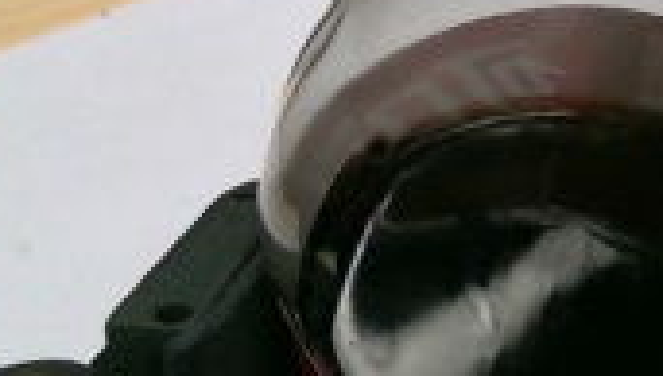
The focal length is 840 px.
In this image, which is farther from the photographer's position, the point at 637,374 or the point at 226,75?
the point at 226,75

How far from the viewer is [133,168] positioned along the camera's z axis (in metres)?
0.331

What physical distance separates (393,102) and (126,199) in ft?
0.858

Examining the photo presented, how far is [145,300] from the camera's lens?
85mm

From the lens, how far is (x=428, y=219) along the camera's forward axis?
0.068 meters

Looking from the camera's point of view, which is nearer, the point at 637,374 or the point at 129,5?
the point at 637,374

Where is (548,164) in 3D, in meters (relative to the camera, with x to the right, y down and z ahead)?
(0.017, -0.002, 0.063)

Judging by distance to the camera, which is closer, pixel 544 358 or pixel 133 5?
pixel 544 358

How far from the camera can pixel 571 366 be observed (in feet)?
0.208

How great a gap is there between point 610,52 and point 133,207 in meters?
0.272

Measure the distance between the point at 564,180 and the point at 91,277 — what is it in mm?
254

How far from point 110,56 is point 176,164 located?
0.245ft

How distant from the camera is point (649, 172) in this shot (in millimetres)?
61

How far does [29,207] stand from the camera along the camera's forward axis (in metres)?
0.320

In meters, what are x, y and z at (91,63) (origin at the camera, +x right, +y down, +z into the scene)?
(-0.094, -0.050, 0.375)

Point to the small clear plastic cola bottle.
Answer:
(610, 319)

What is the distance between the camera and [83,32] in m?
0.391

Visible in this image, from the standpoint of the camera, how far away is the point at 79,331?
28.1cm
